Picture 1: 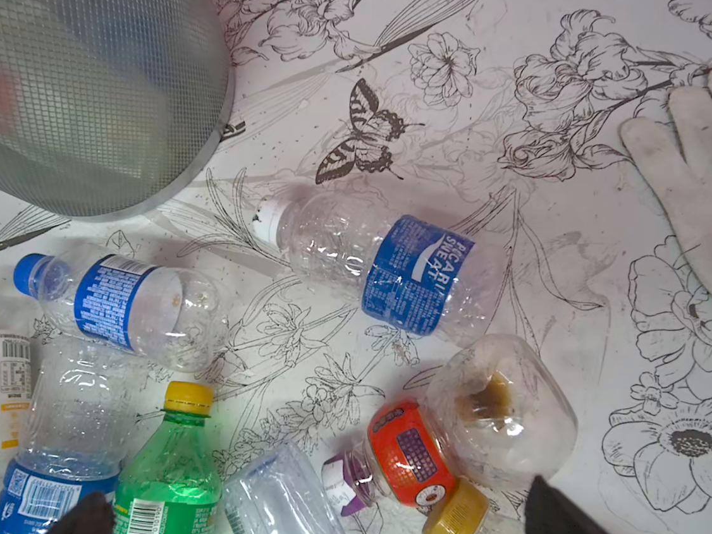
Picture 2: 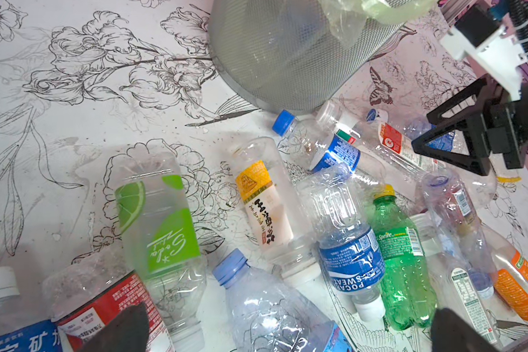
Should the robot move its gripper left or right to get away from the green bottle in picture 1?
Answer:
right
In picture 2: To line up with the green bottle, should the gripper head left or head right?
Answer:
right
